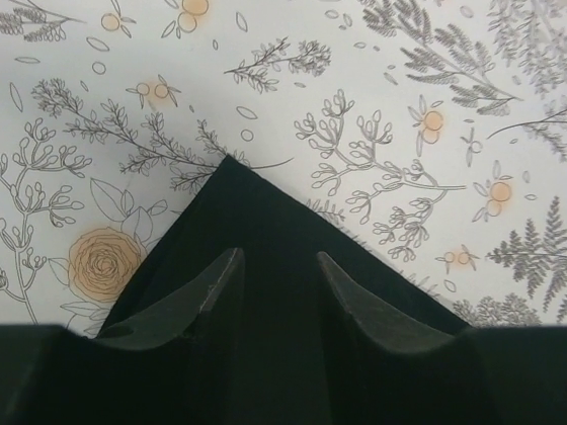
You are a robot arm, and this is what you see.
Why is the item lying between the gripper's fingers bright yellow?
It is nearly black, not bright yellow.

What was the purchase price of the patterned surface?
The price of the patterned surface cannot be determined from the photo.

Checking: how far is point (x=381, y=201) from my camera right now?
21.8 centimeters

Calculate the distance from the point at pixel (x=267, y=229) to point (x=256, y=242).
0.9 centimeters

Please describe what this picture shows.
The picture shows a very dark, angular item lying on a pale surface printed with line-drawn plants and orange accents, with two dark gripper fingers visible at the bottom.

